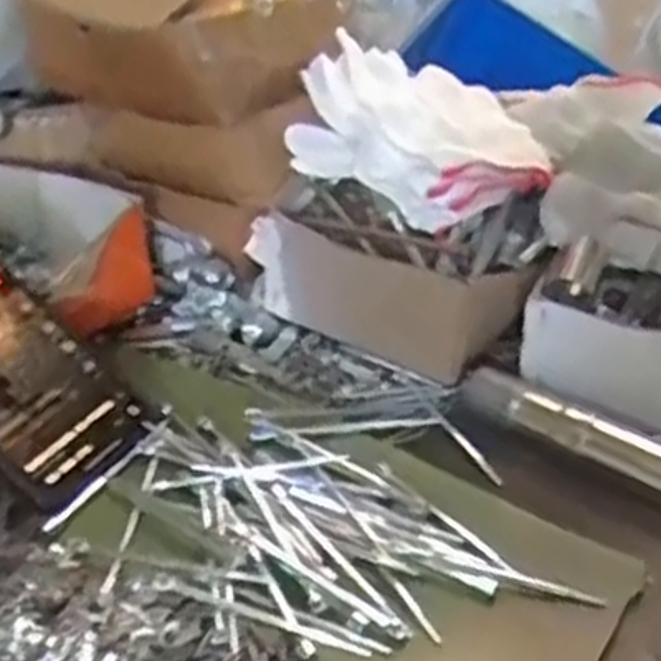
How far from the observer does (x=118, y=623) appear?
398 mm

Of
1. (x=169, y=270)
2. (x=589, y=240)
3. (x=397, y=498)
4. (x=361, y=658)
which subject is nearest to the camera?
(x=361, y=658)

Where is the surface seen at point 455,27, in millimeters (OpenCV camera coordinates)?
(158, -385, 1269)

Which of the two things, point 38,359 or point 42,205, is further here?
point 42,205

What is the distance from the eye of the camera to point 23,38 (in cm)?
62.4

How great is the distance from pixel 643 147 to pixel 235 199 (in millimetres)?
243

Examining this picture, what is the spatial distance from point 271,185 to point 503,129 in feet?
0.460

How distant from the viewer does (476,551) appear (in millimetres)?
432

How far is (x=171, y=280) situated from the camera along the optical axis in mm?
621

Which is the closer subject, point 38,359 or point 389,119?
point 38,359

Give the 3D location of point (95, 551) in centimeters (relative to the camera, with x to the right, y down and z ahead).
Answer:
(-9.6, 9.0, 43.5)

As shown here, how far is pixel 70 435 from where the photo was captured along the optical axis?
0.476 m

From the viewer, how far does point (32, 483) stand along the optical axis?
455 mm

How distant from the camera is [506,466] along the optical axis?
490mm

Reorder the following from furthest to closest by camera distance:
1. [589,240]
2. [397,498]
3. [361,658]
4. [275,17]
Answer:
[275,17] > [589,240] > [397,498] > [361,658]

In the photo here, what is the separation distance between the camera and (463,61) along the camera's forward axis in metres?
1.255

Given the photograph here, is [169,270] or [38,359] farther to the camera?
[169,270]

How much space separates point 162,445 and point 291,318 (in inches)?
4.56

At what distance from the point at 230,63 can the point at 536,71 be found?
0.747m

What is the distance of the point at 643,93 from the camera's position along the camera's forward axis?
1.851 ft

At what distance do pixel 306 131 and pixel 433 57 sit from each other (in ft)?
2.392

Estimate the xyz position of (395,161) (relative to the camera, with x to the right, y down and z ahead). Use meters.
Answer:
(0.036, -0.093, 0.554)

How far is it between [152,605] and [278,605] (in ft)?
0.158
